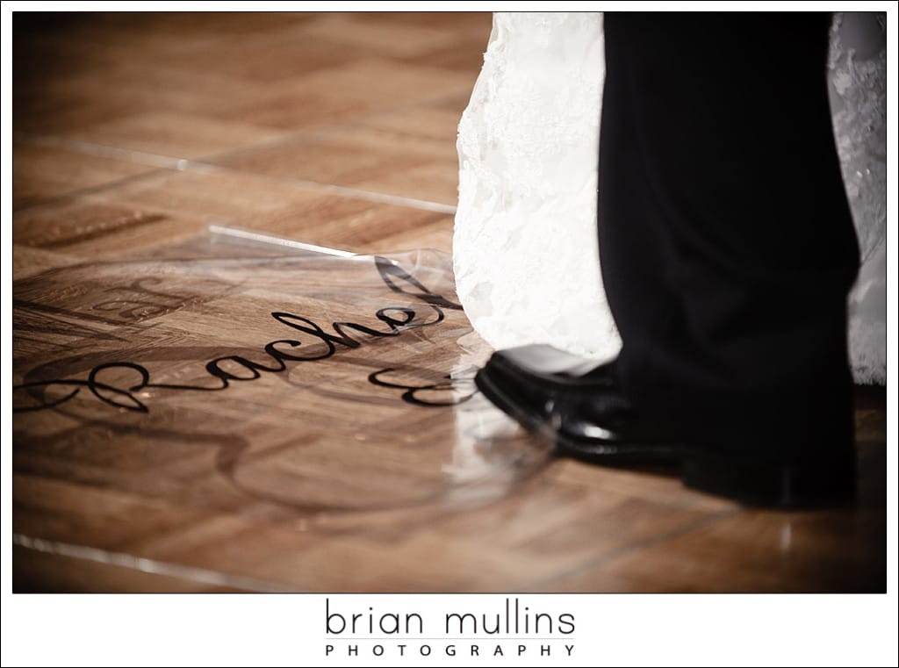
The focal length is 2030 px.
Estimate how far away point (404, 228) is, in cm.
228.1
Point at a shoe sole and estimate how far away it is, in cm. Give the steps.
Position in the image: (701, 463)
Endpoints: (475, 382), (852, 498)
Size in the image = √((852 − 475)² + (498 − 382)²) = 394 px
Physical size ≈ 30.2 cm
Distance = focal length × physical size / size in the image = 2030 × 30.2 / 394 = 155.6 cm
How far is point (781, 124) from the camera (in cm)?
148.6
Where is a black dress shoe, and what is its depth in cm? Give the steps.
Position in the image: (643, 442)
Endpoints: (478, 375), (851, 499)
Size in the image = √((851 − 478)² + (499 − 375)²) = 393 px
Physical size ≈ 31.1 cm
Distance = focal length × physical size / size in the image = 2030 × 31.1 / 393 = 160.6 cm
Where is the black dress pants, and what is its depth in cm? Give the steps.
Position in the image: (728, 228)
Endpoints: (700, 16), (753, 451)
Size in the image = √((753 − 700)² + (451 − 16)²) = 438 px
Physical size ≈ 32.7 cm
Distance = focal length × physical size / size in the image = 2030 × 32.7 / 438 = 151.6 cm
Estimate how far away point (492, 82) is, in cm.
191.4
